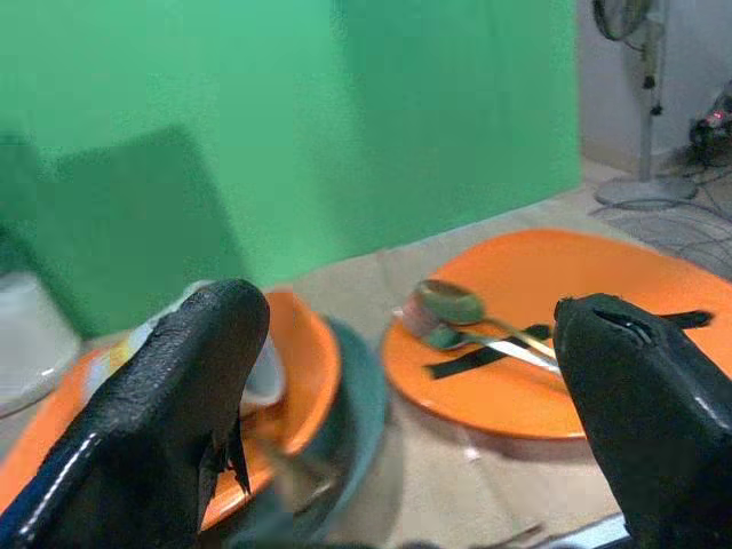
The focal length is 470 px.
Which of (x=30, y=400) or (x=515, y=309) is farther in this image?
(x=30, y=400)

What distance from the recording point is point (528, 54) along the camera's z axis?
0.422m

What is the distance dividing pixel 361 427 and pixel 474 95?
317 millimetres

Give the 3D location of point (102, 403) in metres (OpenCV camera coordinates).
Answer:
(-0.034, 0.016, 0.060)

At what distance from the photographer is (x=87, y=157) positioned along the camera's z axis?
38.6 centimetres

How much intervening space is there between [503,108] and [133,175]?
0.340m

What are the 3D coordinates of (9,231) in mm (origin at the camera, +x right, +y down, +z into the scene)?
(-310, -40, 400)

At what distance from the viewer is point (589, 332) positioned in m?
0.087

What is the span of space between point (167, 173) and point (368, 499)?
1.038 ft

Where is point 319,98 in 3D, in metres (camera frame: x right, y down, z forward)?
(-0.043, -0.154, 0.402)

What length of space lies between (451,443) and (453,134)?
0.297 metres

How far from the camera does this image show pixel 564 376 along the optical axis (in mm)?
97

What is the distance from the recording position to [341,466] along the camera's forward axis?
251 mm

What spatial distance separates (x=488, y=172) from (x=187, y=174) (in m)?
0.285

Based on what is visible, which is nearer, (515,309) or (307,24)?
(515,309)

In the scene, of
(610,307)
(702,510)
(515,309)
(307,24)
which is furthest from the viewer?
(307,24)

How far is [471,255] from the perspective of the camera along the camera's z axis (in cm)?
38.7

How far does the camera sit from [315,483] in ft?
0.766

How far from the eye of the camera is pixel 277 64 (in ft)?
1.257

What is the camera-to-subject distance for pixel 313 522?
22.5 cm

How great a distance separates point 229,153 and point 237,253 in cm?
9.4

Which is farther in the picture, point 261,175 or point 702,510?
point 261,175

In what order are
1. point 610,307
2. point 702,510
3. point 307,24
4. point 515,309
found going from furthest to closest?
point 307,24 > point 515,309 > point 610,307 > point 702,510
